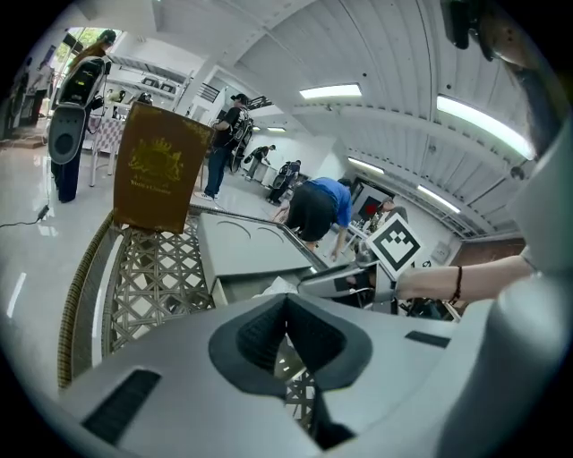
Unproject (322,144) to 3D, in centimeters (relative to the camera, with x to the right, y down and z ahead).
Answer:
(117.4, -260.7, 375.3)

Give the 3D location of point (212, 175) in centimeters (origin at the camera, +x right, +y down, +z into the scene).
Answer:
(-117.1, -83.9, 195.1)

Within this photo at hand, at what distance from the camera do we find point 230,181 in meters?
3.627

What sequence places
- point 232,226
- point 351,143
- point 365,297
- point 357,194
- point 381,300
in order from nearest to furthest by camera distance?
point 381,300 < point 365,297 < point 232,226 < point 351,143 < point 357,194

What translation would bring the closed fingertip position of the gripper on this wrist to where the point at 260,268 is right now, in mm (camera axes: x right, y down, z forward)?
(-51, 20, 122)

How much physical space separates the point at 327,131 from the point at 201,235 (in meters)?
4.615

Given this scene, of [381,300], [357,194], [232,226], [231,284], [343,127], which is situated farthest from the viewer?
[357,194]

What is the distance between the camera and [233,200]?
2.675 m

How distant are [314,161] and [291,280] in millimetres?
4324

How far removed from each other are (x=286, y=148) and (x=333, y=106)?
2.509 metres

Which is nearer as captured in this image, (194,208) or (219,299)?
(219,299)

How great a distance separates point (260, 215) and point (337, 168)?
3232 millimetres

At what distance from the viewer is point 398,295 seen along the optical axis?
14.7 cm

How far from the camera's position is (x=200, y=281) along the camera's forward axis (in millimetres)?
202

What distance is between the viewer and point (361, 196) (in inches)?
194.11

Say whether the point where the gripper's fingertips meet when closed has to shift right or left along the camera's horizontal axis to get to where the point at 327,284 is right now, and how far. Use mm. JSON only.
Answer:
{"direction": "right", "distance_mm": 53}

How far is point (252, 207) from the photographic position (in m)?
2.957

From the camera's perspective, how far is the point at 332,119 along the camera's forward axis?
9.082ft

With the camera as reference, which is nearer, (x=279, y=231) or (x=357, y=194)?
(x=279, y=231)

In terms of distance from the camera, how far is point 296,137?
14.035 ft

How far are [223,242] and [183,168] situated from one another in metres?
0.154

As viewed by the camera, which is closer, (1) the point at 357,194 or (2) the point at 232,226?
(2) the point at 232,226

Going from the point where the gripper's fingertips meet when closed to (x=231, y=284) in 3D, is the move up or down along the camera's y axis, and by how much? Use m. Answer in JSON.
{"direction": "down", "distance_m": 0.043}

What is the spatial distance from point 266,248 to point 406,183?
491.8 cm

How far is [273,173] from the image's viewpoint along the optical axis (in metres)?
4.695

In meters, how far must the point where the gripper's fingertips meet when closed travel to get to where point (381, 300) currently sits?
0.129

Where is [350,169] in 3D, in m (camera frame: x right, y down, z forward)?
(2.441, -2.177, 4.535)
